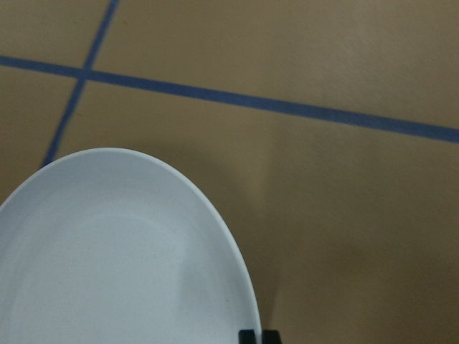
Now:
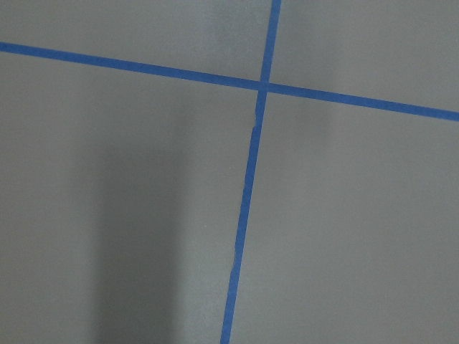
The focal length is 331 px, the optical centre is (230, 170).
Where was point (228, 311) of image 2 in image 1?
out of view
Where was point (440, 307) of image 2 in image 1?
out of view
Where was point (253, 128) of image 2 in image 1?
out of view
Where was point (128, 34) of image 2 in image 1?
[386, 82]
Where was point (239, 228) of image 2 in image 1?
out of view
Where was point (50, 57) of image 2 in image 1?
[269, 110]
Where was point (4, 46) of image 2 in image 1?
[210, 94]
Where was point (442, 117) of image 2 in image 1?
out of view
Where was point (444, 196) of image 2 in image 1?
out of view
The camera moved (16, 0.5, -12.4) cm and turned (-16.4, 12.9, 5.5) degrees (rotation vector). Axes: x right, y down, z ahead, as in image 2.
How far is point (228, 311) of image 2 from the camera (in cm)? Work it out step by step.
Same point in image 1: out of view, so can't triangulate
Depth ≈ 36.3 cm
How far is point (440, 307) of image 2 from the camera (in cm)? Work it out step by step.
Same point in image 1: out of view, so can't triangulate
Depth ≈ 37.1 cm
